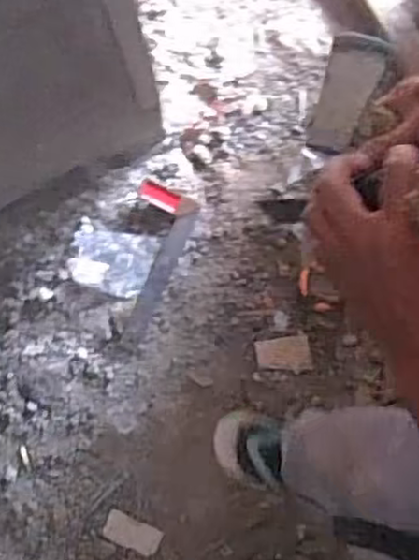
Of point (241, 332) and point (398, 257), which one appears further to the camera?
point (241, 332)

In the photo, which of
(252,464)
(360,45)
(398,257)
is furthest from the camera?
(252,464)

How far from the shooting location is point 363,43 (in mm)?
542

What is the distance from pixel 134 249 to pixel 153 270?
5.8 cm

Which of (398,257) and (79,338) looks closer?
(398,257)

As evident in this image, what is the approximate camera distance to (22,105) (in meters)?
1.10

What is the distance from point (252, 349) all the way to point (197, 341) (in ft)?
0.37

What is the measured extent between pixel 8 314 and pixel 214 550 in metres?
0.60

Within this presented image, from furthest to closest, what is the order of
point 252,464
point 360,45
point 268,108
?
1. point 268,108
2. point 252,464
3. point 360,45

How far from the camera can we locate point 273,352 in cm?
143.0

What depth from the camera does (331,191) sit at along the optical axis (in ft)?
1.53

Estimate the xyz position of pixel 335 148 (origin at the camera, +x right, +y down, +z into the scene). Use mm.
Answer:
(97, -102, 554)

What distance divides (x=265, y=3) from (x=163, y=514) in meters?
1.13

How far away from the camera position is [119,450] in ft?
4.49

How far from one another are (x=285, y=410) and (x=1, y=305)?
59.3 cm

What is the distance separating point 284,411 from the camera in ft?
4.58

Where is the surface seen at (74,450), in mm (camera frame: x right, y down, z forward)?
(-260, 328, 1358)

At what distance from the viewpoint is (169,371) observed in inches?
54.99

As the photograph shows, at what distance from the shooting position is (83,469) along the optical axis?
53.37 inches

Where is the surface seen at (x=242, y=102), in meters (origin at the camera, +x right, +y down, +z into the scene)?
(0.071, -0.383, 1.527)

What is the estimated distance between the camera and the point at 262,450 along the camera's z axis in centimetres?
124.8

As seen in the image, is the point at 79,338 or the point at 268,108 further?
the point at 268,108

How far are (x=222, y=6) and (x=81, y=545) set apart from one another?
1190 mm
